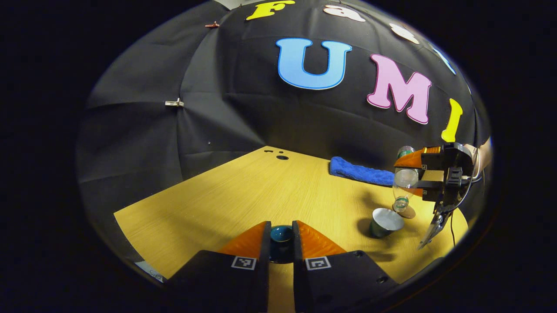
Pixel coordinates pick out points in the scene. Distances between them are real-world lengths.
The distance from the spot at pixel x=312, y=93 to the spot at pixel x=294, y=215 is 21 inches.
In the real scene, the spot at pixel x=179, y=187 and the spot at pixel x=342, y=223 are separated by 15 inches, point to point.
The spot at pixel x=342, y=223 appears at a camera distance of 9 inches.
In this image, the depth of the spot at pixel x=312, y=93 is roughly 20 inches.
From the viewpoint of this photo, the spot at pixel x=179, y=187 is 10 inches away.
